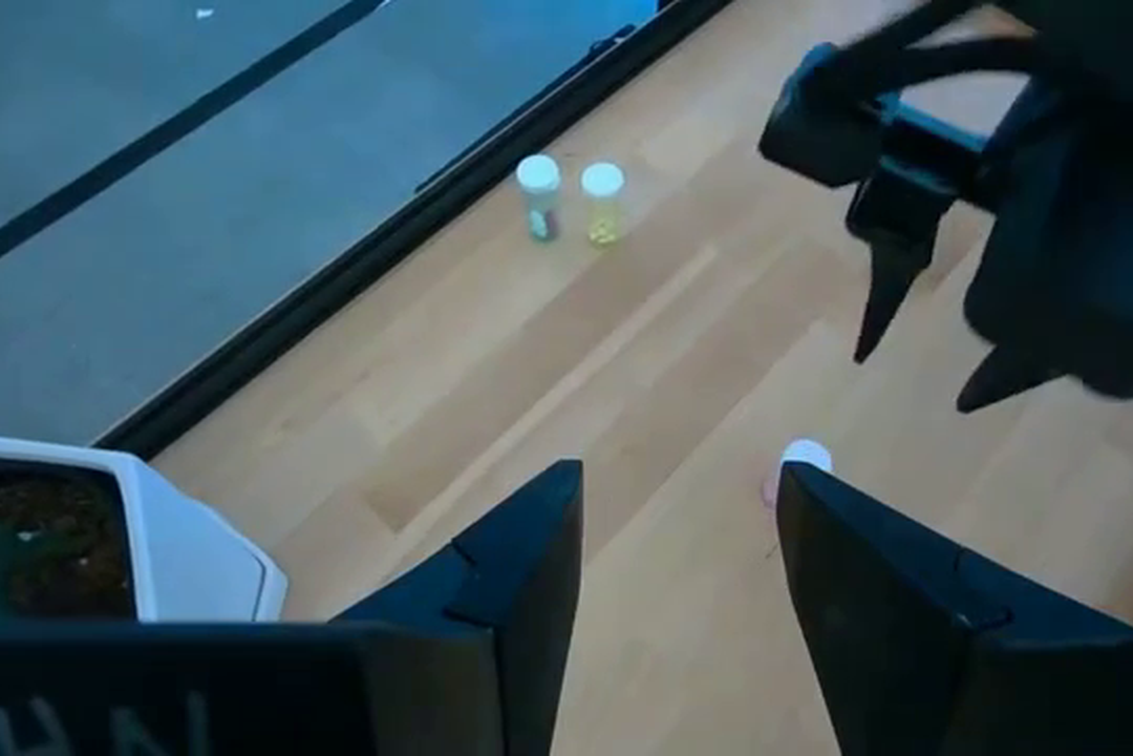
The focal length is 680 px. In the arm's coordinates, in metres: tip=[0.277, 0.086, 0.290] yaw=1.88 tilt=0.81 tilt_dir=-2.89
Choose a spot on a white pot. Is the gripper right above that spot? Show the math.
White pot: at (208, 578)
Where the gripper would land: (607, 659)
Error right in the image ≈ -0.187 m
Error up in the image ≈ 0.027 m
Image right, in the arm's axes = (cos(yaw), sin(yaw)) = (cos(1.88), sin(1.88)) = (-0.304, 0.953)
Image up, in the arm's axes = (-sin(yaw), cos(yaw)) = (-0.953, -0.304)
Move = error right · image right + error up · image up = -0.187 · (-0.304, 0.953) + 0.027 · (-0.953, -0.304) = (0.031, -0.186) m
Target = tip + move = (0.277, 0.086) + (0.031, -0.186) = (0.308, -0.100) m
Distance to move = √(0.031² + (-0.186)²) = 0.189 m
Lined up (within 0.02 m)? 0.189 ≥ 0.02, so no
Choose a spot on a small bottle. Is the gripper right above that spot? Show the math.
Small bottle: at (536, 175)
Where the gripper would land: (607, 659)
Error right in the image ≈ -0.050 m
Error up in the image ≈ 0.281 m
Image right, in the arm's axes = (cos(yaw), sin(yaw)) = (cos(1.88), sin(1.88)) = (-0.304, 0.953)
Image up, in the arm's axes = (-sin(yaw), cos(yaw)) = (-0.953, -0.304)
Move = error right · image right + error up · image up = -0.050 · (-0.304, 0.953) + 0.281 · (-0.953, -0.304) = (-0.253, -0.133) m
Target = tip + move = (0.277, 0.086) + (-0.253, -0.133) = (0.024, -0.047) m
Distance to move = √((-0.253)² + (-0.133)²) = 0.286 m
Lined up (within 0.02 m)? 0.286 ≥ 0.02, so no
